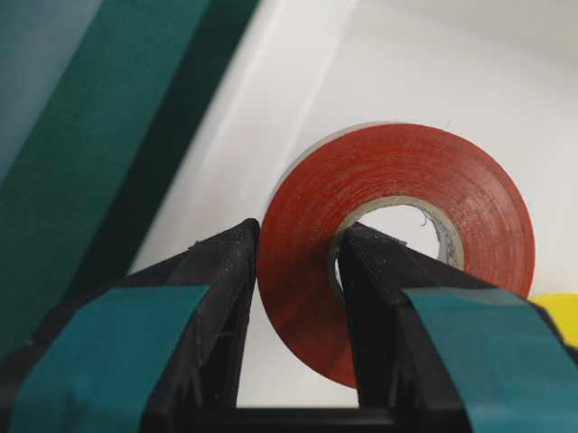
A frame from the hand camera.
Query: Depth order question: does the point at column 331, row 277 come after the point at column 93, row 132 going away from the camera?
Result: no
Query: Please report the distance between the lens and the point at column 415, row 281. Use cm. Digits only.
Result: 9.4
Query: How far does the camera sit from the point at column 81, row 22? Use cm. Digits only.
Result: 26.1
